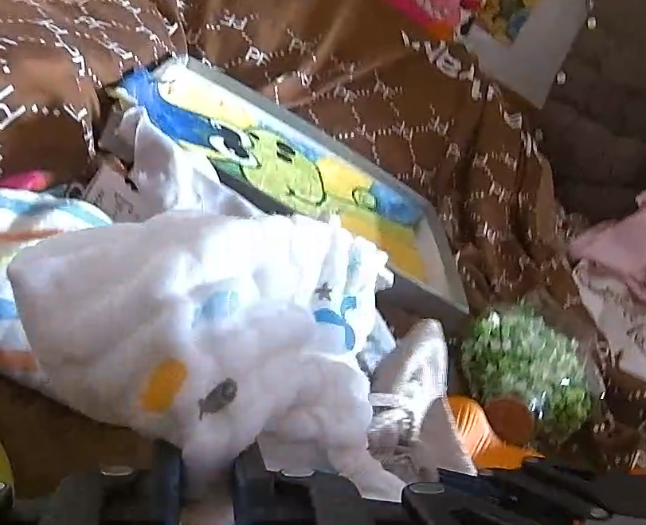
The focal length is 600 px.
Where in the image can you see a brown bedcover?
[321, 75]

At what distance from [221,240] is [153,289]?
24 millimetres

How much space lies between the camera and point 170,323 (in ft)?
0.43

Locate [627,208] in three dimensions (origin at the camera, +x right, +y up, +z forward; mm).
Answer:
(536, 100, 944)

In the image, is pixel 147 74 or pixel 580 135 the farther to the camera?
pixel 580 135

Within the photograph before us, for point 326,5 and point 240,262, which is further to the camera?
point 326,5

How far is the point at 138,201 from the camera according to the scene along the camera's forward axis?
324 millimetres

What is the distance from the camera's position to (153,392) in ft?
0.41

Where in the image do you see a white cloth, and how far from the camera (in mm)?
[201,314], 137 mm

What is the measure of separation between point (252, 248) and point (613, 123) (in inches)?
42.02

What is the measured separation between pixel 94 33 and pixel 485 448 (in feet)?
1.62

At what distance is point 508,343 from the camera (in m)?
0.50

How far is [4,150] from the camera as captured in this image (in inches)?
13.09

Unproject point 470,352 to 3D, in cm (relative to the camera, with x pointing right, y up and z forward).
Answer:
(13.3, -7.8, 52.0)

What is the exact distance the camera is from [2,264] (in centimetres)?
23.5

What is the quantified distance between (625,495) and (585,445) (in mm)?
286

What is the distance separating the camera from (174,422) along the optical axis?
0.12 metres

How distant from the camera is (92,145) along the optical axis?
394 millimetres

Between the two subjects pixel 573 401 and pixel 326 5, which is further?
pixel 326 5
